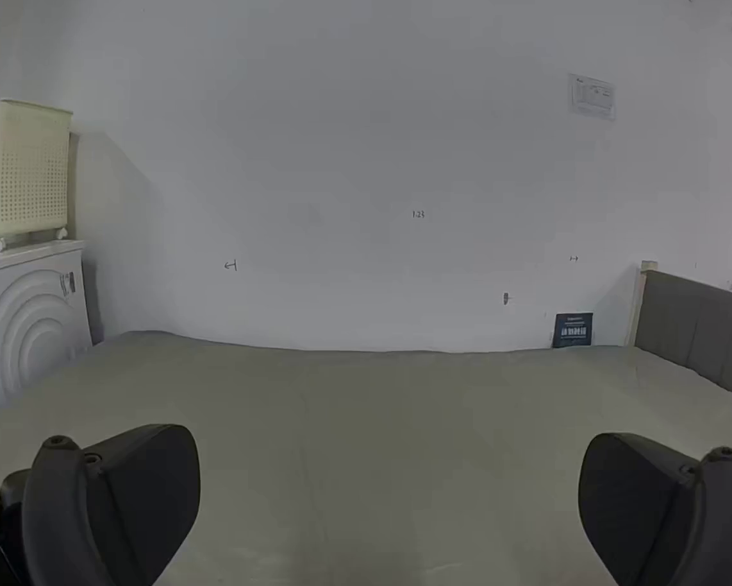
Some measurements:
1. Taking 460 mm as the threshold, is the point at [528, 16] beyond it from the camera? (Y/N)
Y.
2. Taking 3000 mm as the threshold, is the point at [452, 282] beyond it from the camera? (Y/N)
N.
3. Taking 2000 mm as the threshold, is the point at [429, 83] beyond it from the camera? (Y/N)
N.
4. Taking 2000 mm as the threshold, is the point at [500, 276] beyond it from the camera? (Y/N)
N.
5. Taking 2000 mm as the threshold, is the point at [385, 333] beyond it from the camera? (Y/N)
N.
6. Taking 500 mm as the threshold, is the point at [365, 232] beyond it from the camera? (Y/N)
Y.
